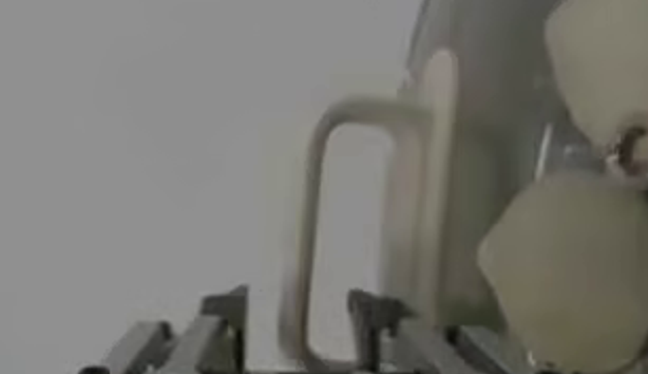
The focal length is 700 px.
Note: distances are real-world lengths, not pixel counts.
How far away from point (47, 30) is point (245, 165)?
169 millimetres

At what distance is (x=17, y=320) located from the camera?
443mm

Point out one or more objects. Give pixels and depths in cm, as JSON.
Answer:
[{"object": "cream loop handle", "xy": [351, 220], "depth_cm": 49.1}]

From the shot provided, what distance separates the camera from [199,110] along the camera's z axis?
1.542ft

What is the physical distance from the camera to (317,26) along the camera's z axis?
0.490 metres

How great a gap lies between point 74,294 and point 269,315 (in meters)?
0.128

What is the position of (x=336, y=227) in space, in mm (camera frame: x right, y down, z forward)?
(7, 27, 489)

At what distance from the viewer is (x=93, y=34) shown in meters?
0.468

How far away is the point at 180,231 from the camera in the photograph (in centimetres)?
45.9

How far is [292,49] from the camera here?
1.590 feet

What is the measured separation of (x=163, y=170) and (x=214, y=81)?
70 mm

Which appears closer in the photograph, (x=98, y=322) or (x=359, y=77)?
(x=98, y=322)

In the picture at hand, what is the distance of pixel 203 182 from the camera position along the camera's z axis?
465mm

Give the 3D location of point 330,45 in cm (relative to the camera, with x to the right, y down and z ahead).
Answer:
(0.3, -10.0, 49.0)

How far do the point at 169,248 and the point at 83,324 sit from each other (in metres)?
0.074

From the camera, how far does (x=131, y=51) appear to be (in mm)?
469
